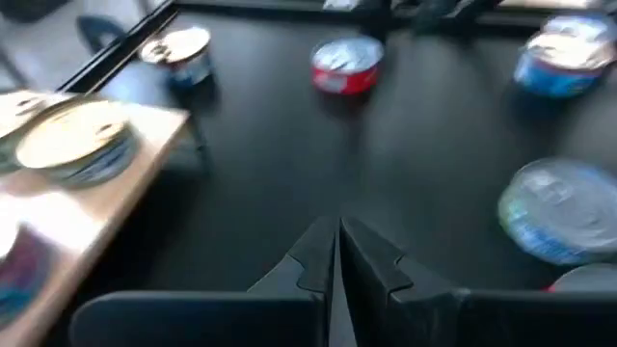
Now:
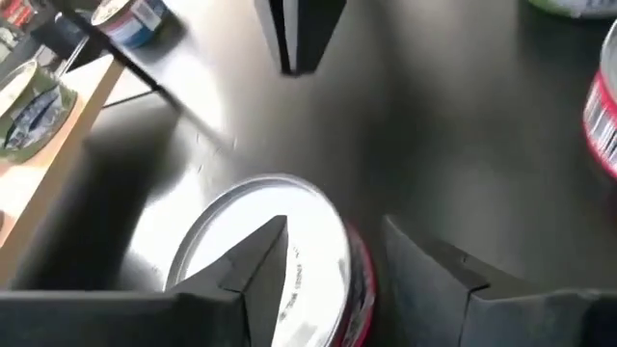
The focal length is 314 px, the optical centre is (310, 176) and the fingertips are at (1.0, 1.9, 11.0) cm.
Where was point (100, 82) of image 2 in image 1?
[175, 131]
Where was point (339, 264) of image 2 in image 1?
out of view
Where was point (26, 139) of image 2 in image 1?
[97, 172]
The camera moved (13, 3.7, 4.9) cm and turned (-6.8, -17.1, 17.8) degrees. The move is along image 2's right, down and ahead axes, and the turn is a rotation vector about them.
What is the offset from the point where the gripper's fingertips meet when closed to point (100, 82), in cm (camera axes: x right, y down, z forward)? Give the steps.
Same point in image 1: (175, 131)
Lens distortion: small
Corrected for the turn = (175, 131) rotated by (6.8, 17.1, -17.8) degrees = (261, 125)
Disparity in x = 261 − 100 = 161 px
Pixels from centre = 261 − 310 = -49 px
Depth = (focal length × move right − pixels from centre × move ahead) / disparity = (314 × 13 − (-49) × 4.9) / 161 = (4082 − (-240.1)) / 161 = 4322.1 / 161 = 26.8 cm
Right of the camera ≈ -18.2 cm
Down from the camera ≈ -8.2 cm
Offset = (right, down, depth) − fingertips = (-18.2, -8.2, 26.8) − (1.0, 1.9, 11.0) = (-19.2, -10.1, 15.8) cm
Between the fingers? no
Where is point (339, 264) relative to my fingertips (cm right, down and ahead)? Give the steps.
Same point in image 1: out of view, so can't triangulate
Estimated depth ≈ 11.8 cm
Right of the camera = (x − centre x) × depth / focal length = (339 − 310) × 11.8 / 314 = 1.1 cm
Down from the camera = (y − centre y) × depth / focal length = (264 − 176) × 11.8 / 314 = 3.3 cm
Offset = (right, down, depth) − fingertips = (1.1, 3.3, 11.8) − (1.0, 1.9, 11.0) = (0.1, 1.4, 0.8) cm
Between the fingers? maybe
